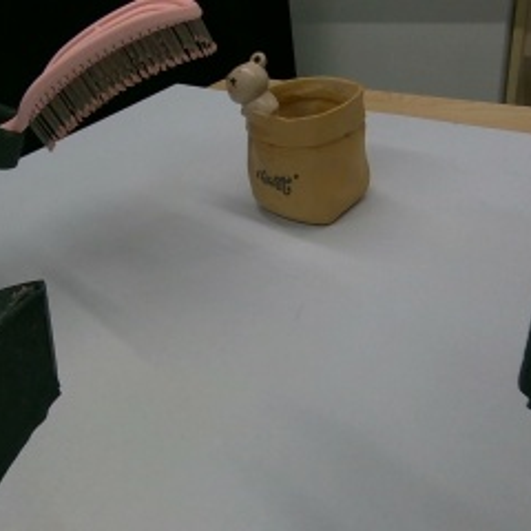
- Which way would you flick the pink hairbrush, right or left from the camera's view, to shrink its gap to the tan cup?
(a) left (b) right
- b
- If the picture were mirrored top-to-bottom, would the tan cup then sit nearer the bottom edge than the pink hairbrush?
(a) yes (b) no
- b
- From the camera's view, to catch the pink hairbrush before it topples sideways into the tan cup, put the support on its left or right side?
(a) left (b) right
- b
